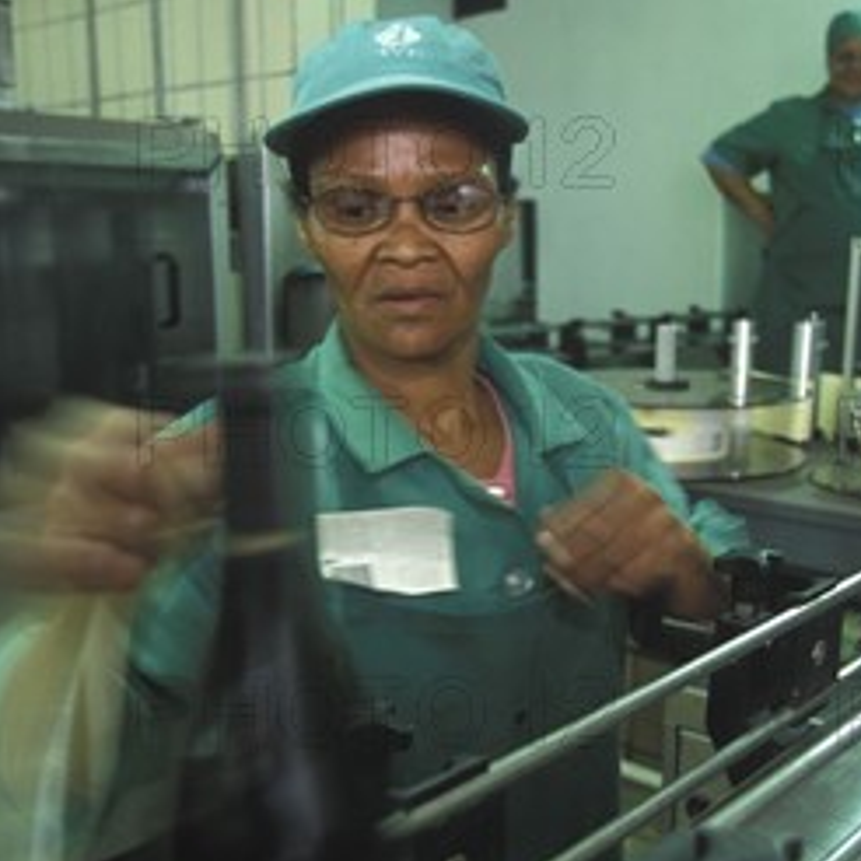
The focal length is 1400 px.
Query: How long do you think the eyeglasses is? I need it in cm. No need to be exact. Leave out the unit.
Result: 14
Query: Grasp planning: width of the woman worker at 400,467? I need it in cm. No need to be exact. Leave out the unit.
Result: 53
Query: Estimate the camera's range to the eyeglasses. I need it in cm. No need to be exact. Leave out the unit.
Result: 104
